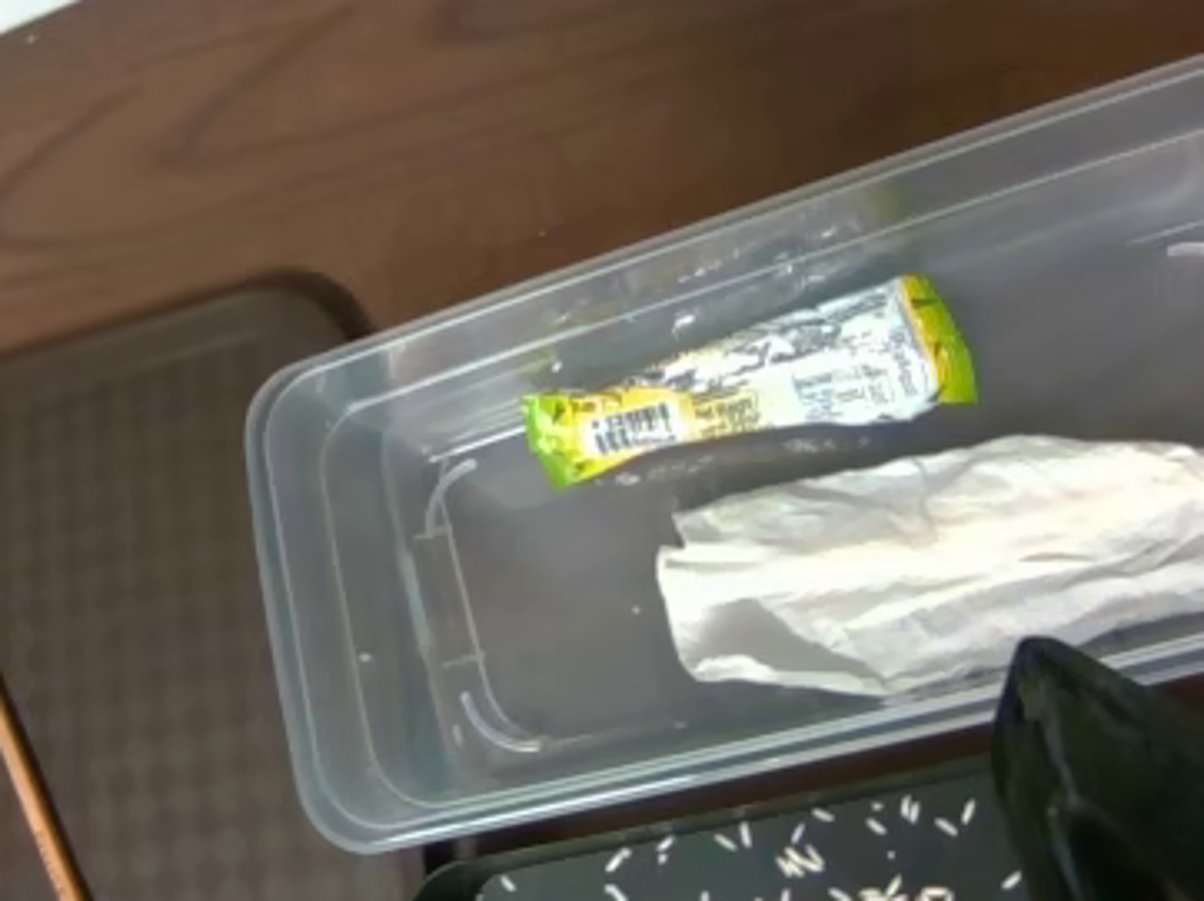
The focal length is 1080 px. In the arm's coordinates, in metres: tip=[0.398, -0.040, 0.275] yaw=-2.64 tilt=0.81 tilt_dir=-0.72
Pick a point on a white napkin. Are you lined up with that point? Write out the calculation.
White napkin: at (863, 583)
Spot straight below the gripper: (746, 707)
Error right in the image ≈ 0.038 m
Error up in the image ≈ 0.036 m
Image right, in the arm's axes = (cos(yaw), sin(yaw)) = (cos(-2.64), sin(-2.64)) = (-0.877, -0.481)
Image up, in the arm's axes = (-sin(yaw), cos(yaw)) = (0.481, -0.877)
Move = error right × image right + error up × image up = 0.038 × (-0.877, -0.481) + 0.036 × (0.481, -0.877) = (-0.016, -0.050) m
Target = tip + move = (0.398, -0.040) + (-0.016, -0.050) = (0.382, -0.090) m
Length of the move = √((-0.016)² + (-0.050)²) = 0.052 m
Lined up (within 0.02 m)? 0.052 ≥ 0.02, so no
